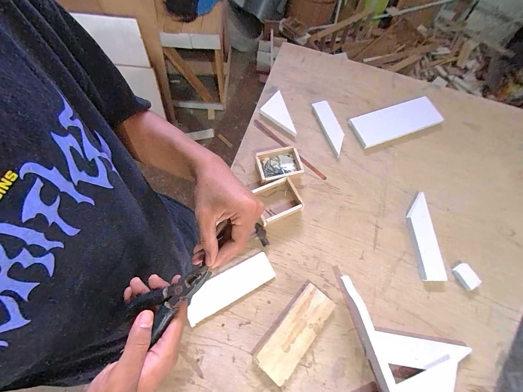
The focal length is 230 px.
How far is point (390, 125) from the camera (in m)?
0.784
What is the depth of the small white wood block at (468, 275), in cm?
62.9
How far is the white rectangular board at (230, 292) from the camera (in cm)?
58.7
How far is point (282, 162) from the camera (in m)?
0.675
